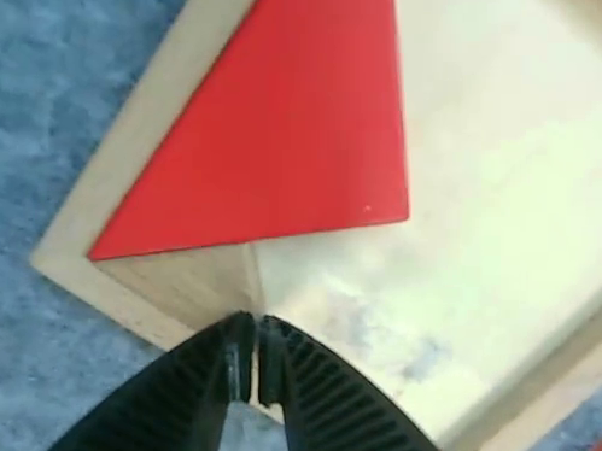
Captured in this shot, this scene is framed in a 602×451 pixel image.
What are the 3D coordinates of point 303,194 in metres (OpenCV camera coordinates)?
(0.000, -0.006, 0.106)

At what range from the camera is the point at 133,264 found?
11.3cm

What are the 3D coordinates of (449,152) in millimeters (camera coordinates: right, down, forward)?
(30, -15, 110)

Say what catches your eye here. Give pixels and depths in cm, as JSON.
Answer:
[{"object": "red triangle", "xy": [293, 118], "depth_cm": 10.0}]

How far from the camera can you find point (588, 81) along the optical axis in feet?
0.34

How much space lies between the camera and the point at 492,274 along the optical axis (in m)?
0.12

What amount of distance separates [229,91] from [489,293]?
7.1 cm

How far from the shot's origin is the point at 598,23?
101 mm

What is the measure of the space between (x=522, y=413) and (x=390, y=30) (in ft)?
0.30

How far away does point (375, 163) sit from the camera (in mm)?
104

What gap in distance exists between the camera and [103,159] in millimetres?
103

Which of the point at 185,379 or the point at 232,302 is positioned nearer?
the point at 185,379

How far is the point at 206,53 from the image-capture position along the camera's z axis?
0.314 feet

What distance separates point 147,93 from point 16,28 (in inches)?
1.17

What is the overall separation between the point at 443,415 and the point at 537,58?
0.08m

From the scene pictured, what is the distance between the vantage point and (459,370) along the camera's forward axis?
0.13 m
